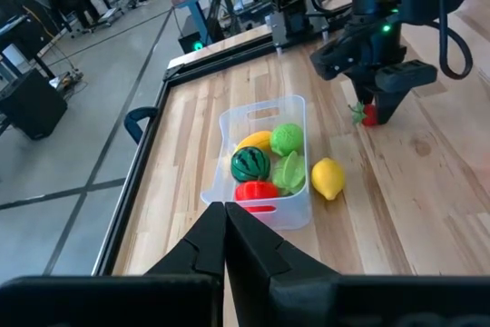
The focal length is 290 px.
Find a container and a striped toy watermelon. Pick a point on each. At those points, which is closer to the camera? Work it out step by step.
Container: pixel (257, 117), depth ≈ 58.3 cm
Striped toy watermelon: pixel (250, 160), depth ≈ 43.4 cm
Depths: 43.4 < 58.3
Closer to the camera: striped toy watermelon
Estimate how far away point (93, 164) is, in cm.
218.5
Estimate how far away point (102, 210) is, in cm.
176.4
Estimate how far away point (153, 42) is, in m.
3.504
